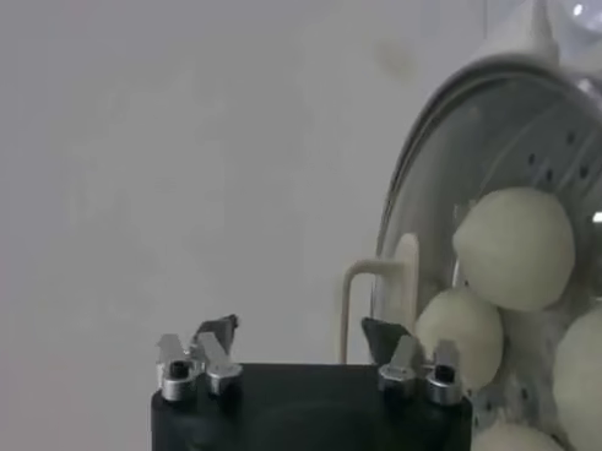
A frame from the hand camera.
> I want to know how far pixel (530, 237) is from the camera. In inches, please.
9.1 inches
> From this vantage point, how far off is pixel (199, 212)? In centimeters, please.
56.7 centimeters
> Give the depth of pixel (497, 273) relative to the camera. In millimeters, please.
243 millimeters
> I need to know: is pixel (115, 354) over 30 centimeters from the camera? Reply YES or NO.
YES
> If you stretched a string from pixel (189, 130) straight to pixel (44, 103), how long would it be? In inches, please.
8.4 inches
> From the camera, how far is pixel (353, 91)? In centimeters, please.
58.6 centimeters
